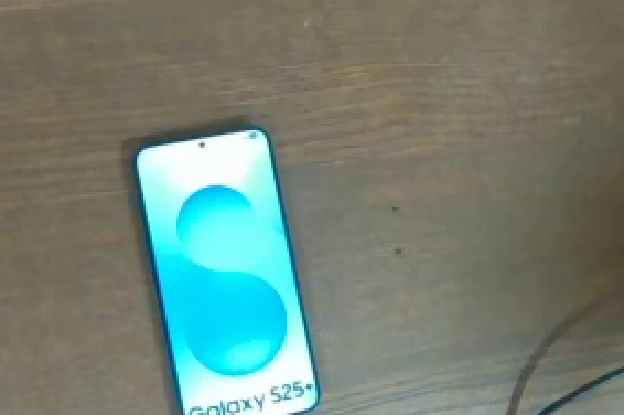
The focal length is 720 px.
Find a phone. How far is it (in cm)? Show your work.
Pixel: (208, 186)
Edge pixels: (159, 295), (293, 268)
Apparent size = √((293 - 159)² + (295 - 268)²) = 137 px
Real size ≈ 7.3 cm
Depth = focal length · real size / apparent size = 720 · 7.3 / 137 = 38.4 cm
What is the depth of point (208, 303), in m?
0.380
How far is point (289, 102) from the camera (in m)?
0.411
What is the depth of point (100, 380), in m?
0.372
